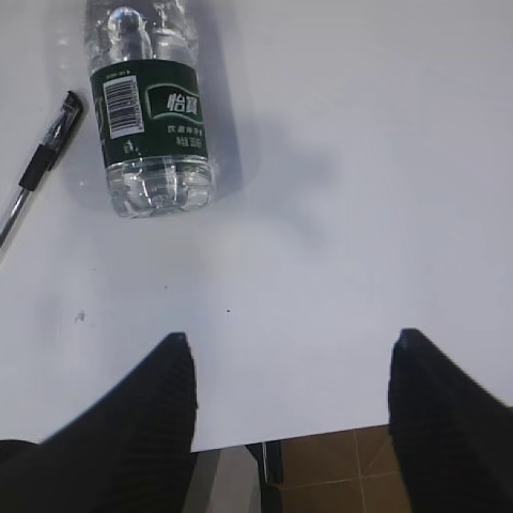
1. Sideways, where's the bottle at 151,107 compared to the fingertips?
Left by 7.2 cm
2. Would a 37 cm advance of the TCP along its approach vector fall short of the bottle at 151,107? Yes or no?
No
